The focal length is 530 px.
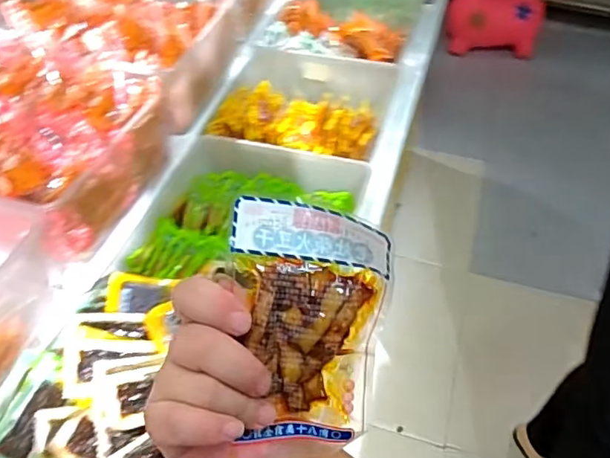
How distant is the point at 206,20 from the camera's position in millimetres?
920

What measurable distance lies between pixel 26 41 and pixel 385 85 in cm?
62.6

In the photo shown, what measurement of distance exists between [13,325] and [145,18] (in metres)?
0.544

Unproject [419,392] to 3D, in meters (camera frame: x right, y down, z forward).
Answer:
(0.321, 0.459, 1.476)

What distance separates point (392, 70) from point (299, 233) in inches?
34.08

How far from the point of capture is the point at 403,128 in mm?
1107

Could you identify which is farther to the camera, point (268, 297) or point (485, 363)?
point (485, 363)

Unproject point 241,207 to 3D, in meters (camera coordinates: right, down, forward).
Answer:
(-0.029, -0.010, 0.246)

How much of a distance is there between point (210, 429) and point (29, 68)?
73.7cm

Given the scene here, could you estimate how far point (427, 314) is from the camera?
158.5cm

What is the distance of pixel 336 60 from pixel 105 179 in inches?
22.06

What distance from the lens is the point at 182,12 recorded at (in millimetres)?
935

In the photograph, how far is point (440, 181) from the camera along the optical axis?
195.5 centimetres

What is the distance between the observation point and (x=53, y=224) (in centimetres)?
66.3

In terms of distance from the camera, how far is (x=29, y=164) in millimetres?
654

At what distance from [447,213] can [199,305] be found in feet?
5.844

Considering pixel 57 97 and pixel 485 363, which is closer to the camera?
pixel 57 97

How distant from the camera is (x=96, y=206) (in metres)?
0.684

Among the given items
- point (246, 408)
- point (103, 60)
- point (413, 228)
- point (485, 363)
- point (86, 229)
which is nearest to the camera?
point (246, 408)

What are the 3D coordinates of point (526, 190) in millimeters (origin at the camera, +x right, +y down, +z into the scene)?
(903, -154, 2181)

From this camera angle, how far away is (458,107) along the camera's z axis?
2.742 meters

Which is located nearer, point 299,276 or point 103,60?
point 299,276

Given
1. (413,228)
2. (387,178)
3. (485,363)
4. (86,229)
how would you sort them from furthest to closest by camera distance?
(413,228) > (485,363) > (387,178) > (86,229)
